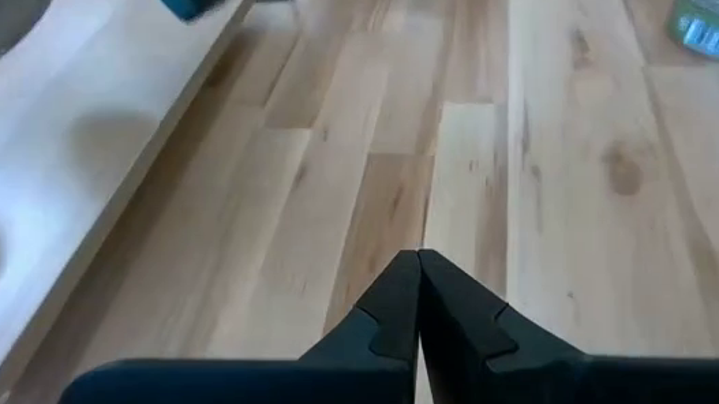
1. What's the camera-distance offset of the spot at (414, 115) beyond the spot at (156, 348)? Use cm.
7 centimeters.
2. Tell me the distance from the viewpoint to the shelf board at (66, 152). Use cm.
27 centimeters.
3. dist the shelf board at (66, 152) to the spot at (471, 229)? Use cm.
24 centimeters.
4. What's the camera depth reading for the spot at (626, 198)? Use cm.
23 centimeters.
5. Of the spot at (471, 229) and the spot at (29, 148), which sits deeper in the scene?
The spot at (29, 148).
6. How distant is the spot at (414, 115) from the spot at (626, 198)? Use cm.
14 centimeters.
7. So how far away from us is the spot at (153, 290) in this picture? Use cm.
25 centimeters.
8. For this image, determine the depth of the spot at (90, 269). Use cm.
26 centimeters.
